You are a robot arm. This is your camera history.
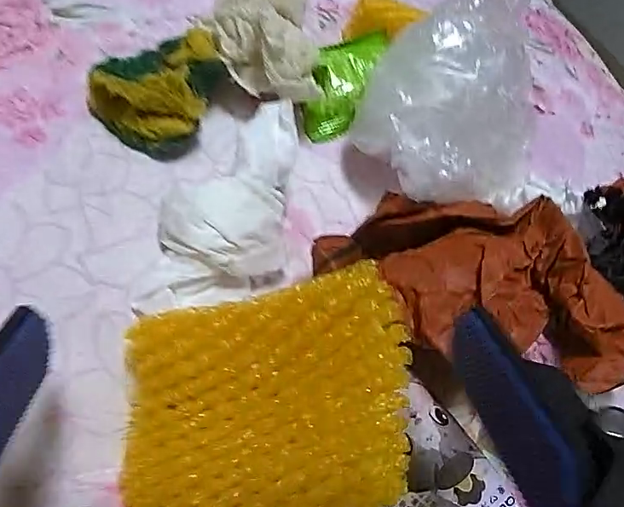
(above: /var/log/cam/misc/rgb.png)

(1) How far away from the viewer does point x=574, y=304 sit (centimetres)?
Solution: 13.5 cm
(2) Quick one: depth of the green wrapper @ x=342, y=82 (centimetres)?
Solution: 23.0 cm
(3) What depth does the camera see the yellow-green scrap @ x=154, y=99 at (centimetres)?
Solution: 18.6 cm
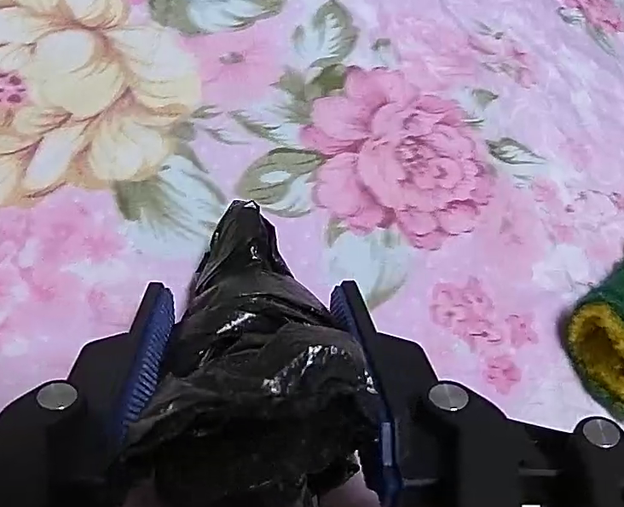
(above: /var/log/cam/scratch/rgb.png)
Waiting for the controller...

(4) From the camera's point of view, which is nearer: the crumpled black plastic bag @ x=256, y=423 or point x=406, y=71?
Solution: the crumpled black plastic bag @ x=256, y=423
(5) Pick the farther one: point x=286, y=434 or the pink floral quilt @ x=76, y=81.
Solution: the pink floral quilt @ x=76, y=81
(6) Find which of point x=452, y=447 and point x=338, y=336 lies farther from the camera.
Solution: point x=338, y=336
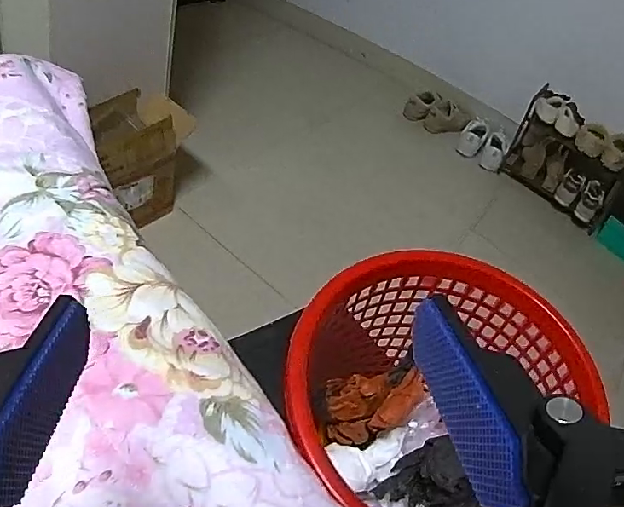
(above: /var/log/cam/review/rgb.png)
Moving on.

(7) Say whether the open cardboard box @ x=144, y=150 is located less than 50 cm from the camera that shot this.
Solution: no
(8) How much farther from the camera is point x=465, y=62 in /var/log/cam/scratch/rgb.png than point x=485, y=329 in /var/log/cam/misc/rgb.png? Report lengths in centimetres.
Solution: 11.7 cm
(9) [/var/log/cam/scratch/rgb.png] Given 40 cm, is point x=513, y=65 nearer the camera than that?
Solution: yes
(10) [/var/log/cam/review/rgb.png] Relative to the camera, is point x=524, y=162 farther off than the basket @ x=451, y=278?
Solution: yes
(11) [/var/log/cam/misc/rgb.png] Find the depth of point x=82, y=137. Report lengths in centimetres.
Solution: 19.3 cm
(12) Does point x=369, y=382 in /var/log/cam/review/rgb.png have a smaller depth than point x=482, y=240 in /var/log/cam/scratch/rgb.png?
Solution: no
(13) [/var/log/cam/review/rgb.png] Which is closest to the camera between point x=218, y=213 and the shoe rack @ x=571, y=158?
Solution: point x=218, y=213
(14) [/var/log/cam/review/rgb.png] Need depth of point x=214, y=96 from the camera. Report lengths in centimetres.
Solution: 164.2 cm
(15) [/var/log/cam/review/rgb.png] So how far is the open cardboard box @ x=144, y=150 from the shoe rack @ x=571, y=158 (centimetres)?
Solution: 129.3 cm
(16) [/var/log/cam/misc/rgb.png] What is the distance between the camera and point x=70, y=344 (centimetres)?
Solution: 15.1 cm
